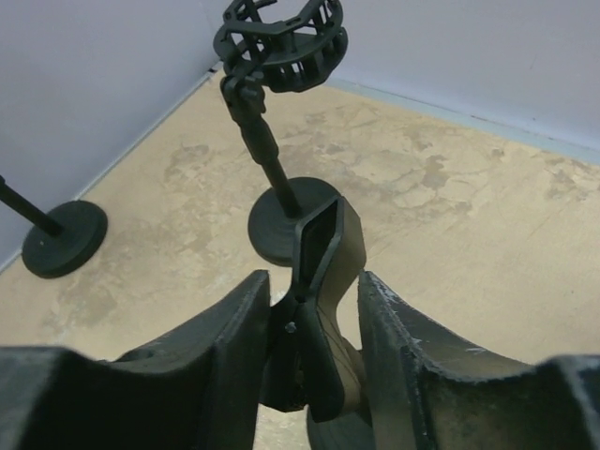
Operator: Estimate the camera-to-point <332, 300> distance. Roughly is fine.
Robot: 0.14 meters
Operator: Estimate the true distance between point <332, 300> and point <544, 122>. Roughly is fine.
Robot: 0.41 meters
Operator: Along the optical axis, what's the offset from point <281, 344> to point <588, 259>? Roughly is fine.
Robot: 0.22 meters
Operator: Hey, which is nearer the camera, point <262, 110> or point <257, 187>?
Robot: point <262, 110>
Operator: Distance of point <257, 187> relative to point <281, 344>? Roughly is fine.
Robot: 0.38 meters
